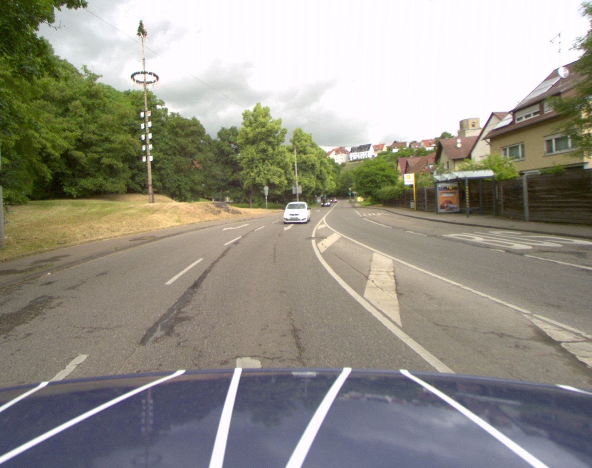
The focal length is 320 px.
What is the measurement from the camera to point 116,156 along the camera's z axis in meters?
39.5

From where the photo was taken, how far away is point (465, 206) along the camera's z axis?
972 inches

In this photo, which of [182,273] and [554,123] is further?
[554,123]

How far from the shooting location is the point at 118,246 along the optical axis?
1144 centimetres

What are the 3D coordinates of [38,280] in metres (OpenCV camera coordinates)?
(-5.81, 1.08, 6.47)

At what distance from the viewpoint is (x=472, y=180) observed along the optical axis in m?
21.6

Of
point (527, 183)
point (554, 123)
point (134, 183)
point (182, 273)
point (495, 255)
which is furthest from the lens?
point (134, 183)

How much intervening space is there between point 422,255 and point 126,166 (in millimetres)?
39452

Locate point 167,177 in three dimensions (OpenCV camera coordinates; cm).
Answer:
(-1960, -853, 4568)

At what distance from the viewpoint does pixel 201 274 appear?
745cm

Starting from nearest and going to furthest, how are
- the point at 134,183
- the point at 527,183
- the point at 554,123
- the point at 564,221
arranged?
1. the point at 564,221
2. the point at 527,183
3. the point at 554,123
4. the point at 134,183

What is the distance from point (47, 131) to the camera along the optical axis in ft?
64.2

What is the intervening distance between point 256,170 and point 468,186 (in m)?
26.3

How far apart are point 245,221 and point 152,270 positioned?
61.9ft

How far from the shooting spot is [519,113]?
30815 millimetres

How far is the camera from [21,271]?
730 centimetres

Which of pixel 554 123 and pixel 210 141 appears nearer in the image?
pixel 554 123

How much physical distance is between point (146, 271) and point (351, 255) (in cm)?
596

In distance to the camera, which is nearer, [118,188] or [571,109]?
[571,109]

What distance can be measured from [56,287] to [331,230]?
13248 mm

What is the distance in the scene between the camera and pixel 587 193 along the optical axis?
13.8 m

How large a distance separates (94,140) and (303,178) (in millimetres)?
35740

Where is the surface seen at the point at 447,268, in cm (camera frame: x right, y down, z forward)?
(343, 77, 846)
